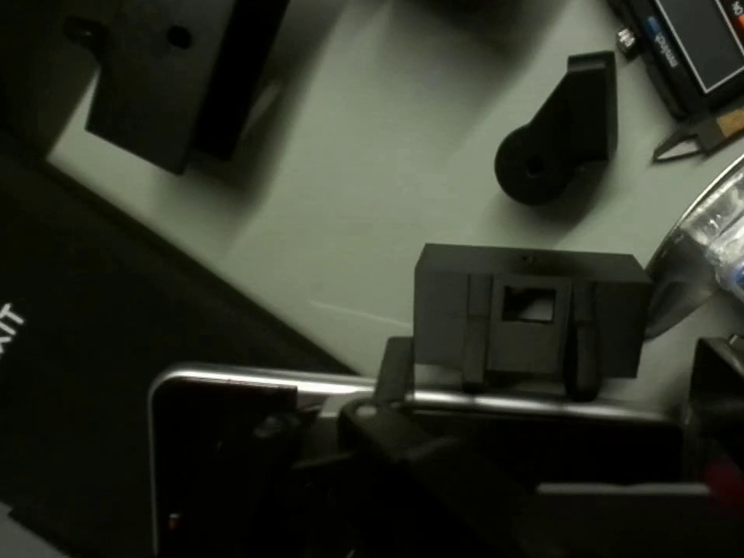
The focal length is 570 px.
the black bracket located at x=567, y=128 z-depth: 0.16 meters
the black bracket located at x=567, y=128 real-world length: 0.05 meters
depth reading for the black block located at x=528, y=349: 0.16 meters
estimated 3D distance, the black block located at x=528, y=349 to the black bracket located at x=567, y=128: 0.06 meters
